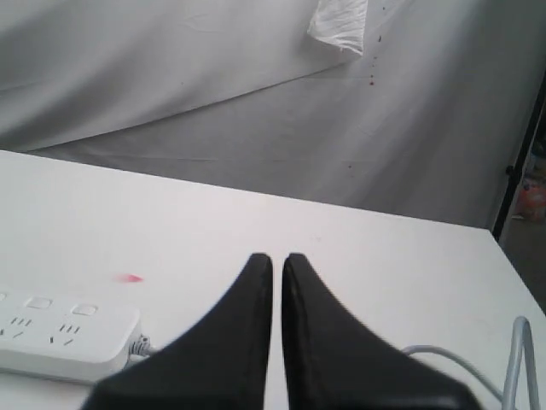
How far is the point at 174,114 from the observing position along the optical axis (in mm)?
1244

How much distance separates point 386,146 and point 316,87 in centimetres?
27.2

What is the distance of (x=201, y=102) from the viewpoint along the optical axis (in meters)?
1.228

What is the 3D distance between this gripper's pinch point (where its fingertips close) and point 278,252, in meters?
0.450

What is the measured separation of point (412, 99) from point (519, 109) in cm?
28.5

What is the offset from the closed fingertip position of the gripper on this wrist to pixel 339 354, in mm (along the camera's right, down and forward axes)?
(9, -7, -53)

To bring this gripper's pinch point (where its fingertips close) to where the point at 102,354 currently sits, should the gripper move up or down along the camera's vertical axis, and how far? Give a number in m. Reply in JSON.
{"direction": "down", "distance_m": 0.099}

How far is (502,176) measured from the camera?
1.238m

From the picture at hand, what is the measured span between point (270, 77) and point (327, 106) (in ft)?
0.592

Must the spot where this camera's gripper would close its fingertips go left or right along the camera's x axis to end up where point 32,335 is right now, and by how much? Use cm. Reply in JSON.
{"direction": "left", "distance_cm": 19.8}

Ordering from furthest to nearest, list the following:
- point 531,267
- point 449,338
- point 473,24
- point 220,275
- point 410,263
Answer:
point 531,267 → point 473,24 → point 410,263 → point 220,275 → point 449,338

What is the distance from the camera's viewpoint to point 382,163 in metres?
1.257

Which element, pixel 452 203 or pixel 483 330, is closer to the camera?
pixel 483 330

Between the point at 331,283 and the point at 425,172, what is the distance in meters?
0.847

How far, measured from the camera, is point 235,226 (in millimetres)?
616

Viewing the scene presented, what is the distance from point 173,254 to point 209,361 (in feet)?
1.599

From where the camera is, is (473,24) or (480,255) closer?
(480,255)

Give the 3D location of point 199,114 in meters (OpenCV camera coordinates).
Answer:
(-0.216, -0.215, 1.242)

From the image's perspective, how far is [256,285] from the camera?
0.095 m

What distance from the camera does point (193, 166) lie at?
1309 millimetres

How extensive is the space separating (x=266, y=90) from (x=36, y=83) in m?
0.658

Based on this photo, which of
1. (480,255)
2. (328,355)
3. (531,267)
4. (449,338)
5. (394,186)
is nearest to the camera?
(328,355)

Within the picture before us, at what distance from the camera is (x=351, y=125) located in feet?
4.017

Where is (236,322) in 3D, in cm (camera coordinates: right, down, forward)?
(-0.7, 2.5, 7.9)

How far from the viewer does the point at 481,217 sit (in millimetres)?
1288

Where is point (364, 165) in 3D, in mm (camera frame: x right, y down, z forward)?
(277, -68, 1265)
